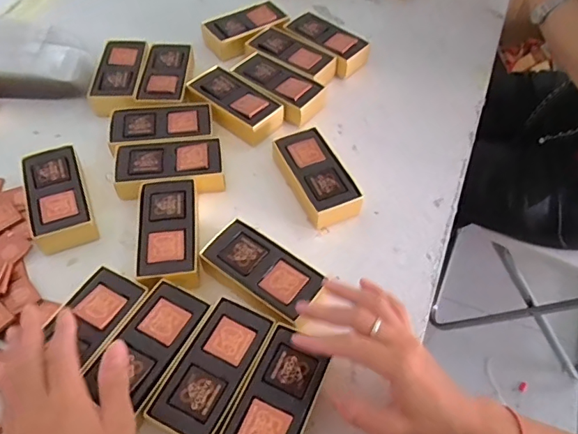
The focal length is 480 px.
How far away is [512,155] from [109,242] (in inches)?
25.55

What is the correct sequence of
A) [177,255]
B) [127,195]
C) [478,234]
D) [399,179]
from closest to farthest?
[177,255] → [127,195] → [399,179] → [478,234]

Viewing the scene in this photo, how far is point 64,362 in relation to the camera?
13.20 inches

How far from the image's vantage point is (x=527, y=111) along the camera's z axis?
0.955 meters

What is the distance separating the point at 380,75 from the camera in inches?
26.96

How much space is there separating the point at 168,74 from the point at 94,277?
29.2 centimetres

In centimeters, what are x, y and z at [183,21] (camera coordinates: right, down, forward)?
(-16.2, -29.8, 74.0)

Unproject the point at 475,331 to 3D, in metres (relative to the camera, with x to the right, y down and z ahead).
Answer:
(0.471, 0.289, 1.212)

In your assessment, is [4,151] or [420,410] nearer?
[420,410]

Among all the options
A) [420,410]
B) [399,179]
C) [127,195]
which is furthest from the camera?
[399,179]

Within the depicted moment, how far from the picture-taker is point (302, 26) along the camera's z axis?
2.229ft

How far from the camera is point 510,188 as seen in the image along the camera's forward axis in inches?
31.99

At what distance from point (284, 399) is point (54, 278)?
10.06 inches

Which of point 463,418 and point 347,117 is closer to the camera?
point 463,418

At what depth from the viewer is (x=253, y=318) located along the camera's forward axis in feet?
1.372

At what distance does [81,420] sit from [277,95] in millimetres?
413

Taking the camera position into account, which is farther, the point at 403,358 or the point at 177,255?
the point at 177,255

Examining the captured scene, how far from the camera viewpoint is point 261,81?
61.0 centimetres

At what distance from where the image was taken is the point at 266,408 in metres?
0.372

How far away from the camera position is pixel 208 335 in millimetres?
407

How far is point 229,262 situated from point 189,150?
0.153 metres

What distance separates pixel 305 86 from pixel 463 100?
0.226 meters

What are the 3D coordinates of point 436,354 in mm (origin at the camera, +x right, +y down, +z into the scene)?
(372, 348, 1216)
